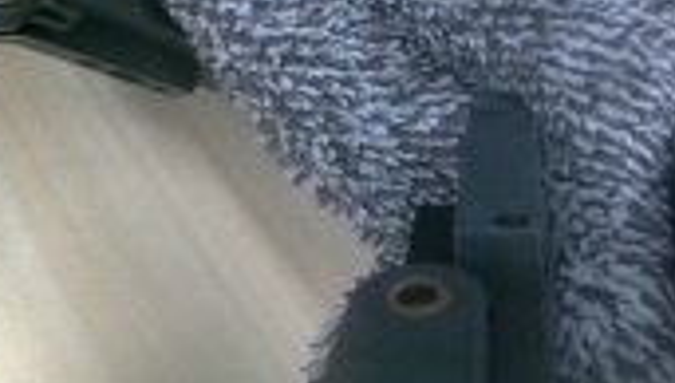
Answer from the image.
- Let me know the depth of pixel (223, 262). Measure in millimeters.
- 149 millimeters.
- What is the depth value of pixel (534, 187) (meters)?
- Around 0.07 meters.
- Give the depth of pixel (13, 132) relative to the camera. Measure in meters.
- Looks like 0.16 meters.
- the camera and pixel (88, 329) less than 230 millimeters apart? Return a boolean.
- true
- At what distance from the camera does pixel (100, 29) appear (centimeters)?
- Looks like 13 centimeters.
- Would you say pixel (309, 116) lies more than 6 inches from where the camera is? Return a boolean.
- false
